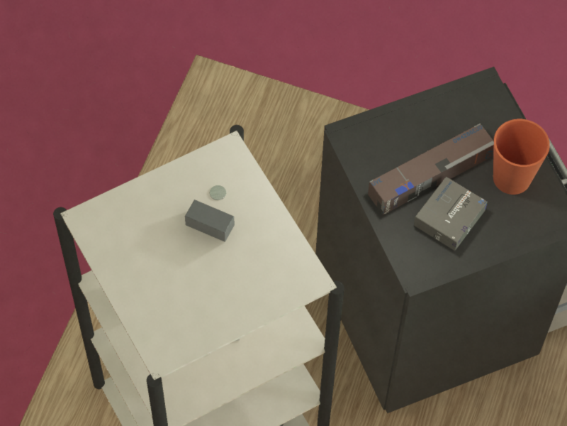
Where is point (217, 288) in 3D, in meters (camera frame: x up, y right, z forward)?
(-0.102, -0.090, 2.151)

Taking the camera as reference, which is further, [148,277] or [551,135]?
[551,135]

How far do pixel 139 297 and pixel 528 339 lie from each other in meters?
0.822

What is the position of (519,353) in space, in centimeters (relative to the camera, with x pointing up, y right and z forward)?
(-24.1, 40.7, 273.2)

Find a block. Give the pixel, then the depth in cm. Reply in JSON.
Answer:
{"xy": [209, 220], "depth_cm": 216.9}

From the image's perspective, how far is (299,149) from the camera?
2.973 metres

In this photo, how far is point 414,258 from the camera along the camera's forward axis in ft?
7.707

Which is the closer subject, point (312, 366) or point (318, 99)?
point (312, 366)

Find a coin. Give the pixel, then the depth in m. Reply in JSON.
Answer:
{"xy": [217, 192], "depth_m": 2.220}

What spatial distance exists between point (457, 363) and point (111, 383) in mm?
595

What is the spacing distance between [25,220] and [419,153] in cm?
157.3

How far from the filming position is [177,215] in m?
2.204

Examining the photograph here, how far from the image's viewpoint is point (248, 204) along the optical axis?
87.16 inches

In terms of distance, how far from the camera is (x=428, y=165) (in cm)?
237.9

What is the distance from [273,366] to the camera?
7.602 feet

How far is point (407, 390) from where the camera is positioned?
2.661 metres

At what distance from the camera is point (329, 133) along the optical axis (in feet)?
8.038

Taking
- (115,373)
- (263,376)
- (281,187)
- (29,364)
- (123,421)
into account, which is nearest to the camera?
(263,376)

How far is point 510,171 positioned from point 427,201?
5.14 inches
